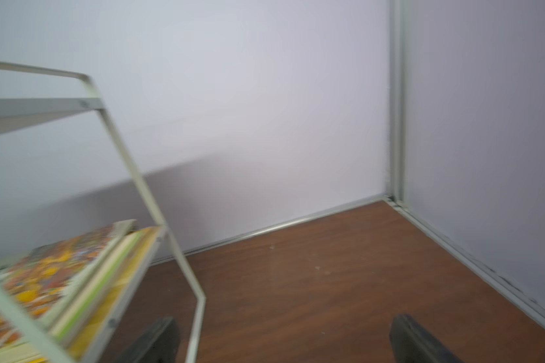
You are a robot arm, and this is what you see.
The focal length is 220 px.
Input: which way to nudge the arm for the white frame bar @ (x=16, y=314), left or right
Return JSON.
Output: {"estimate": "left"}
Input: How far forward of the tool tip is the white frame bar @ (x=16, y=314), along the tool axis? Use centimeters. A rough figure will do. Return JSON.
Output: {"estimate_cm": 3}
